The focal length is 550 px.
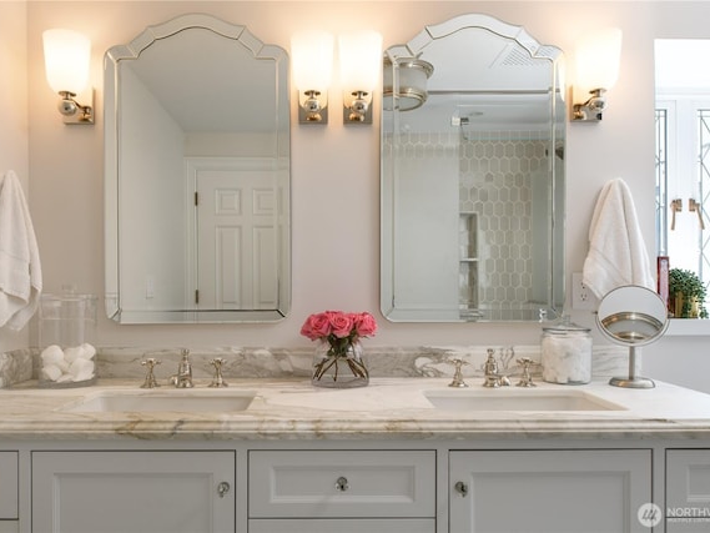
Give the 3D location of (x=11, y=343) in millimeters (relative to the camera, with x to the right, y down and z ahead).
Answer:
(-1065, 240, 1708)

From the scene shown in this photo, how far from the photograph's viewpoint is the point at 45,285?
1797 millimetres

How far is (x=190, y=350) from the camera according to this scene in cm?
180

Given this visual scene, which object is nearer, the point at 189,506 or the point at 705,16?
the point at 189,506

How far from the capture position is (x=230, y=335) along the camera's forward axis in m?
1.82

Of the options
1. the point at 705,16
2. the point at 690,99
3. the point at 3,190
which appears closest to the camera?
the point at 3,190

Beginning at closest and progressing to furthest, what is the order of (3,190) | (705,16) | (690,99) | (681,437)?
(681,437) → (3,190) → (705,16) → (690,99)

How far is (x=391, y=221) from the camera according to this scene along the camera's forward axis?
5.99 ft

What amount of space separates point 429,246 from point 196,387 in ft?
2.82

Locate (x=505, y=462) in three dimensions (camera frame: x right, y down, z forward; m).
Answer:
(0.35, 0.45, 1.27)

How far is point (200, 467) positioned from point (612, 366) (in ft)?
4.37

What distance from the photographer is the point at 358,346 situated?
5.49 ft

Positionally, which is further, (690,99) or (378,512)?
(690,99)

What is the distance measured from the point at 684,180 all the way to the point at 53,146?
2355 mm

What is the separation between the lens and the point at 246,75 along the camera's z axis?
1.82m

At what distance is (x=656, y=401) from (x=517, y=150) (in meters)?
0.87

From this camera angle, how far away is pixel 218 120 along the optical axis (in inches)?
71.1

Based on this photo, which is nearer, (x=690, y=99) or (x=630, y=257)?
(x=630, y=257)

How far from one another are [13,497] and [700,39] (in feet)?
7.94

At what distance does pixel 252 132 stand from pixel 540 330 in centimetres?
116

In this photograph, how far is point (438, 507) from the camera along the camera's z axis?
126 centimetres

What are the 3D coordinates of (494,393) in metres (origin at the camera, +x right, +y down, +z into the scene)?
(0.41, 0.38, 1.63)

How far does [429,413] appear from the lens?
4.27ft
